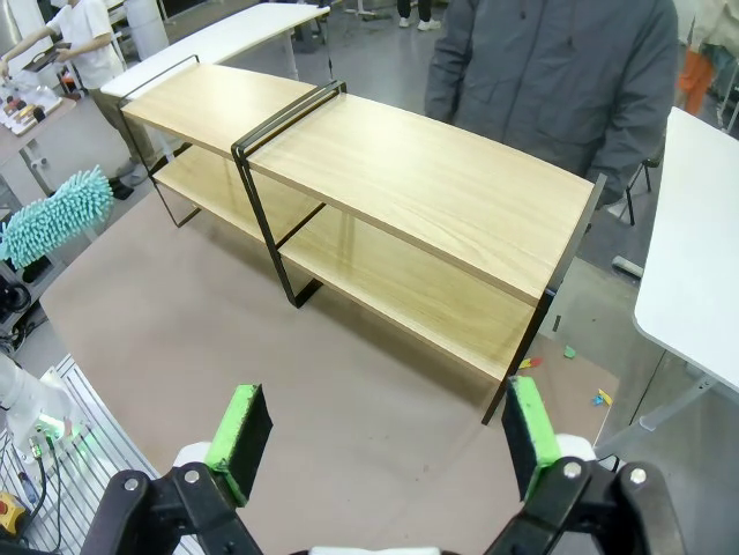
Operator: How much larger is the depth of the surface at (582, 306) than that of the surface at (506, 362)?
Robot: Approximately 1095 mm
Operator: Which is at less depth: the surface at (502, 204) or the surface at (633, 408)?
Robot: The surface at (502, 204)
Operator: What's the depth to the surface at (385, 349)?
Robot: Approximately 715 mm
